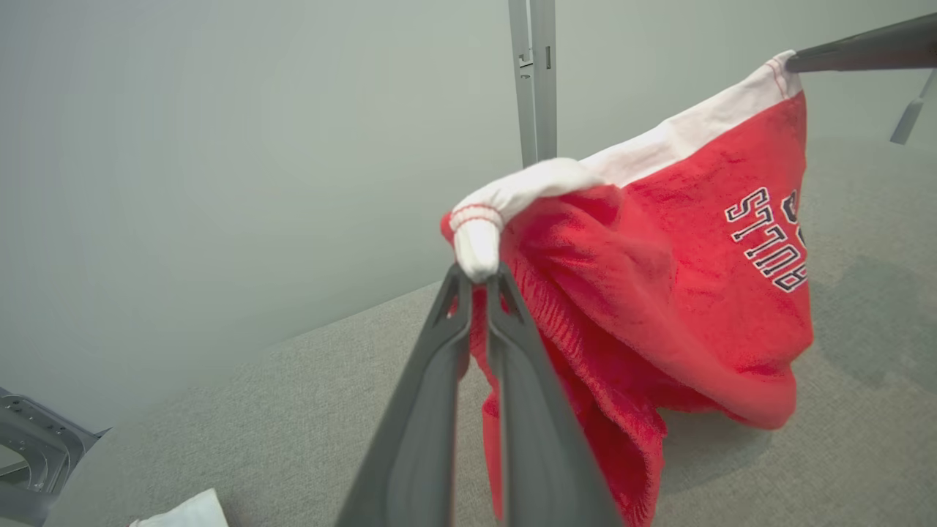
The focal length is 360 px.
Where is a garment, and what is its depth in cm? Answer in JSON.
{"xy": [704, 286], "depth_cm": 20.3}
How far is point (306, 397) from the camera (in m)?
0.306
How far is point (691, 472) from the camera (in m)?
0.213
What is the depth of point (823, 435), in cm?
21.3
